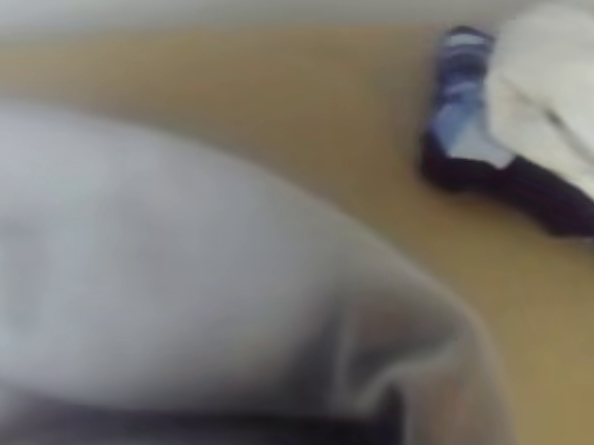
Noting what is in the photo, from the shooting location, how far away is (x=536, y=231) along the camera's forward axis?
397mm

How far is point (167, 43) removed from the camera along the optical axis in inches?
18.17

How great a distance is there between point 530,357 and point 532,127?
0.466 feet

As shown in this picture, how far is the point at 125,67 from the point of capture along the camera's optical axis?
0.424 metres

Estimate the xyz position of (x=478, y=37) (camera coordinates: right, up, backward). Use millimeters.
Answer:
(139, 152, -532)

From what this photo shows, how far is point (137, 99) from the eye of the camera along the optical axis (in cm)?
39.8

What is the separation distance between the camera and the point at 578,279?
1.223 ft

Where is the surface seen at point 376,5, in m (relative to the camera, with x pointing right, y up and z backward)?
(0.086, 0.265, -0.811)

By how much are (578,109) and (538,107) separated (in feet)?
0.087

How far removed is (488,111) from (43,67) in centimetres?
27.2

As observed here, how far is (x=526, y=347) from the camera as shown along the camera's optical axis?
0.317 m

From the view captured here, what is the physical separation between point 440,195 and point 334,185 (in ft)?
0.219

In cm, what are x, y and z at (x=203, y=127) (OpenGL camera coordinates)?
(-5.4, 5.4, -39.2)

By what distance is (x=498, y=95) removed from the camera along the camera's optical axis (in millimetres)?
385

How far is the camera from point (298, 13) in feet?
2.503

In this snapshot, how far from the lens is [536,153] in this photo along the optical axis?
38.1 centimetres

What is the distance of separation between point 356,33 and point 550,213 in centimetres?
24.3
